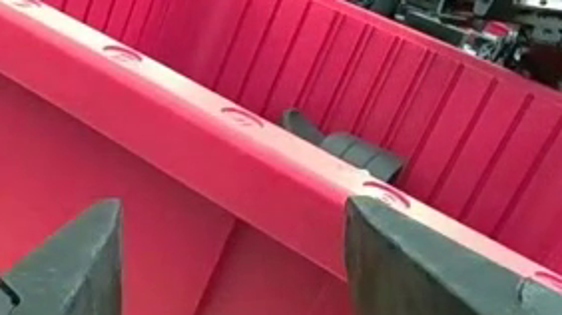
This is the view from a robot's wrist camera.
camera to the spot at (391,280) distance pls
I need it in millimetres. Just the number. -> 92
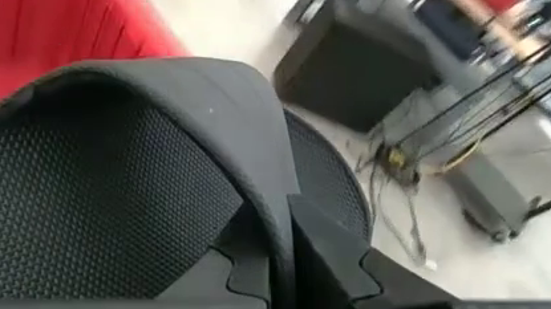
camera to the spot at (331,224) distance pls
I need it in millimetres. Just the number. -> 87
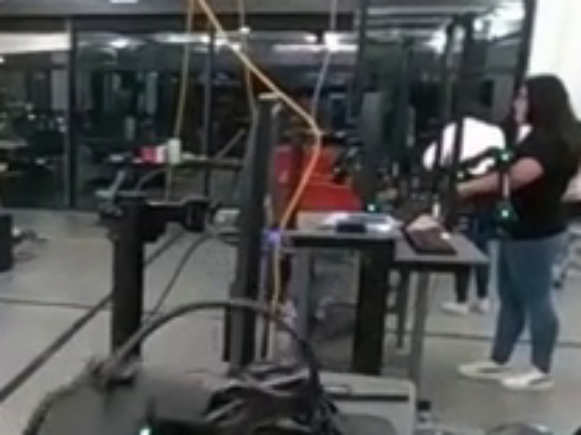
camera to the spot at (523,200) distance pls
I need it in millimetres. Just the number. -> 4404
